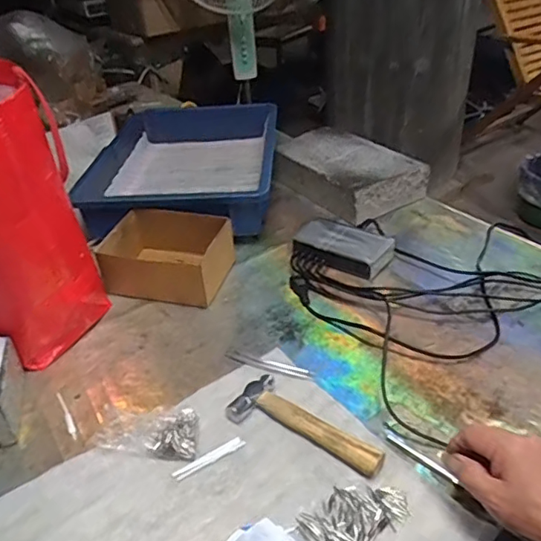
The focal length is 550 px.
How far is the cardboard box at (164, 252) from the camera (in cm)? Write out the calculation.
Edge pixels: (96, 246), (233, 265)
Physical size across the view ≈ 18.8 cm
Size in the image = √((233 − 96)² + (265 − 246)²) = 138 px
Distance = focal length × physical size ÷ size in the image = 550 × 18.8 ÷ 138 = 74.9 cm
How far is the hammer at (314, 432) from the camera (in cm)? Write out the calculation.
Edge pixels: (232, 400), (383, 462)
Physical size across the view ≈ 16.0 cm
Size in the image = √((383 − 232)² + (462 − 400)²) = 163 px
Distance = focal length × physical size ÷ size in the image = 550 × 16.0 ÷ 163 = 54.0 cm
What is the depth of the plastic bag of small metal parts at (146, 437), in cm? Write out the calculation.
Edge pixels: (94, 436), (198, 441)
Physical size across the view ≈ 10.2 cm
Size in the image = √((198 − 94)² + (441 − 436)²) = 104 px
Distance = focal length × physical size ÷ size in the image = 550 × 10.2 ÷ 104 = 53.9 cm
